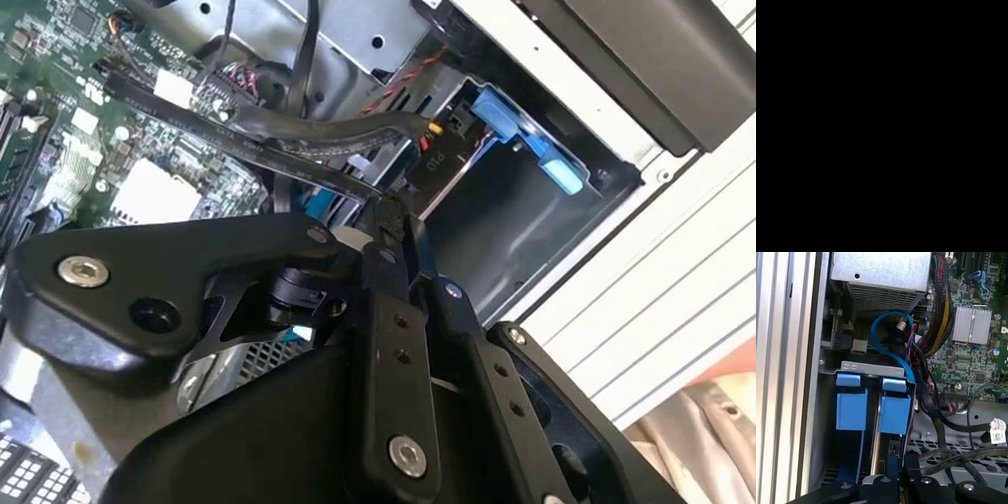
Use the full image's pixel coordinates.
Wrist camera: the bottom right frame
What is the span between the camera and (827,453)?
0.264 meters

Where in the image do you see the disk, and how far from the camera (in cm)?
(881, 442), 18.2 cm

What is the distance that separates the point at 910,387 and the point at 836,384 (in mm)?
52

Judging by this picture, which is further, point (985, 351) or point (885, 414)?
point (985, 351)

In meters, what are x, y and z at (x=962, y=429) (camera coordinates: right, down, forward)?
(0.102, 0.066, 0.310)

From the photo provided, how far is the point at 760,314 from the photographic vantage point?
12.39 inches

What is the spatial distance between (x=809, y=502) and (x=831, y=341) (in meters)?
0.116

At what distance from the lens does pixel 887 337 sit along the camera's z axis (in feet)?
0.828

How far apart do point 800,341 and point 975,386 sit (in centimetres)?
23.2

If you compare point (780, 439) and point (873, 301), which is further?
point (780, 439)

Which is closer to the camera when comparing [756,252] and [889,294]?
[889,294]

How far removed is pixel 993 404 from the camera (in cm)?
32.9

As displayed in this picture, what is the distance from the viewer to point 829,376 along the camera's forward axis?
18.1cm

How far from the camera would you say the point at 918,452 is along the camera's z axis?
0.907ft

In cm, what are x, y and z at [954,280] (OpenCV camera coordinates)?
(8.8, -11.8, 30.3)

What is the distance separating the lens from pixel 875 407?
18.2 centimetres

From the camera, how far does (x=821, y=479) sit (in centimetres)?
23.3

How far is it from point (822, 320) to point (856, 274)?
3.6 centimetres
